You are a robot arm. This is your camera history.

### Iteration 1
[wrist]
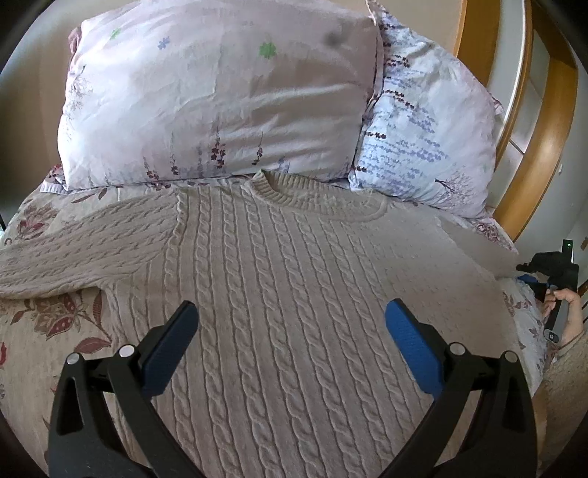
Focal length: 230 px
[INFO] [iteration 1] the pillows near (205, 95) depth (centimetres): 22

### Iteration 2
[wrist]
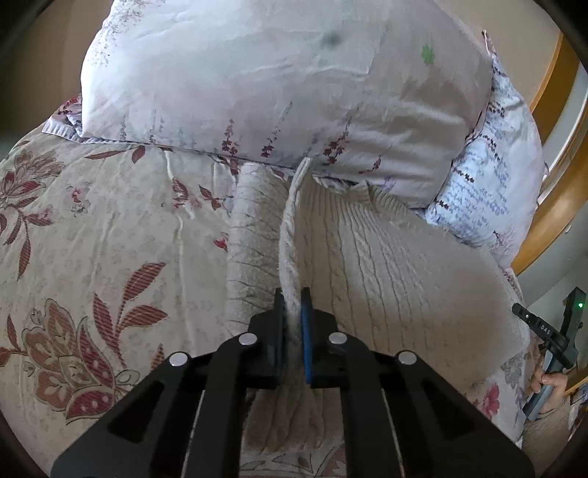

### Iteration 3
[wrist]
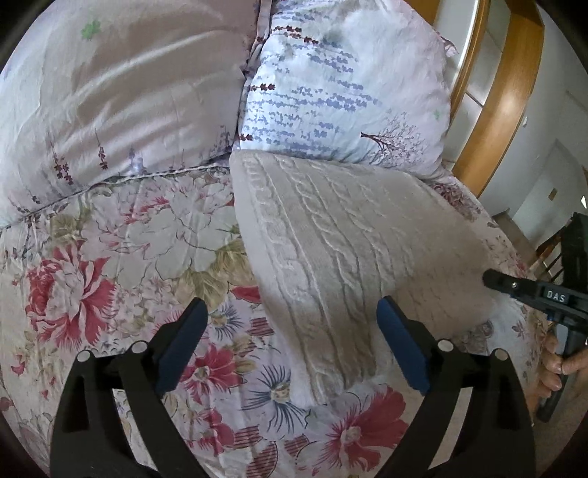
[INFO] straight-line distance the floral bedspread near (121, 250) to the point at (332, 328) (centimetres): 18
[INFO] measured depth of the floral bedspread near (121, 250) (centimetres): 15
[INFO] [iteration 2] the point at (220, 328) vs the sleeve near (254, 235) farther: sleeve near (254, 235)
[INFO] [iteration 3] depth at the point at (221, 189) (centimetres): 24
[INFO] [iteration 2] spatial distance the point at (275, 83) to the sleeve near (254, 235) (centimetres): 12
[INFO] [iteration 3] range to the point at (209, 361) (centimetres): 12
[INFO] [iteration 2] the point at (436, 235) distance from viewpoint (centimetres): 30
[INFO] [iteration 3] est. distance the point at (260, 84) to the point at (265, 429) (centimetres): 33
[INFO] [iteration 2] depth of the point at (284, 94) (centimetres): 16
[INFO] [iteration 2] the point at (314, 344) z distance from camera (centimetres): 8
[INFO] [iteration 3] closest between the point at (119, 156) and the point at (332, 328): point at (332, 328)
